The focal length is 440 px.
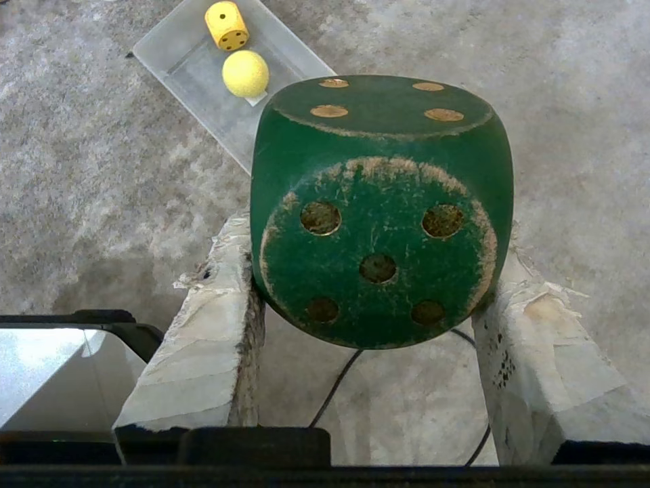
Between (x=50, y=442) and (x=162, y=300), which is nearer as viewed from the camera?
(x=50, y=442)

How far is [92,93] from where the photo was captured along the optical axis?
2.248 ft

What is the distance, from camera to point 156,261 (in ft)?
2.137

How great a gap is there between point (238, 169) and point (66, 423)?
1.319 ft

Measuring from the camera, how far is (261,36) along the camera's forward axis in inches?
26.25

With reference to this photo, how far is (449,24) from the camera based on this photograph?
673mm

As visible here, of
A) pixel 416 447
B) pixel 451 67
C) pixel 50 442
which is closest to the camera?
pixel 50 442

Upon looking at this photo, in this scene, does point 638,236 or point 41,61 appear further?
point 41,61

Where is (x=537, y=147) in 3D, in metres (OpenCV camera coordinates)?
(0.319, -0.145, 0.648)

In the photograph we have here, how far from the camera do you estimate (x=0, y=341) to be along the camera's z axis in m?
0.388

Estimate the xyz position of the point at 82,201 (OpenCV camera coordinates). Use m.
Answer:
(-0.378, -0.065, 0.667)

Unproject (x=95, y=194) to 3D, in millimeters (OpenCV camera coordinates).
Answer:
(-358, -77, 667)

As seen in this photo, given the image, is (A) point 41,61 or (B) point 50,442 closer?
(B) point 50,442

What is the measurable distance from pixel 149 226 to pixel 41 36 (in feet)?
1.218

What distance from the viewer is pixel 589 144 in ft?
2.120

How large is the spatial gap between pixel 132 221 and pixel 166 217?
5.3 cm

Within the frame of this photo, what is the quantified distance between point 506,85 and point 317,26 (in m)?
0.308

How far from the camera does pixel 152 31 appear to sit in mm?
612

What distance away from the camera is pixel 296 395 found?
61.8cm

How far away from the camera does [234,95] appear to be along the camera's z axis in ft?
2.110

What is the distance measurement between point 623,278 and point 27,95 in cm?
96.7

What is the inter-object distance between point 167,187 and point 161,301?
175mm

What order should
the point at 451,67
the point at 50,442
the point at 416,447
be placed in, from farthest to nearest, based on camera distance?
the point at 451,67, the point at 416,447, the point at 50,442
